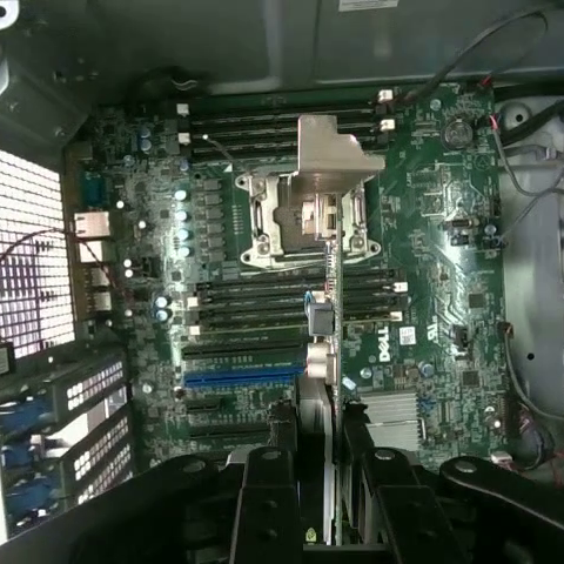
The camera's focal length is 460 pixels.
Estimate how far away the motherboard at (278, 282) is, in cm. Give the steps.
Real size ≈ 28.0 cm
Opposite edges: (122, 290), (500, 273)
Size in pixels = √((500 − 122)² + (290 − 273)²) = 378 px
Depth = focal length × real size ÷ size in pixels = 460 × 28.0 ÷ 378 = 34.1 cm
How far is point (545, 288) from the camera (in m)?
0.358
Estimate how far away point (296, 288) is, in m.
0.342
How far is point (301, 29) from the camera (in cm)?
25.7
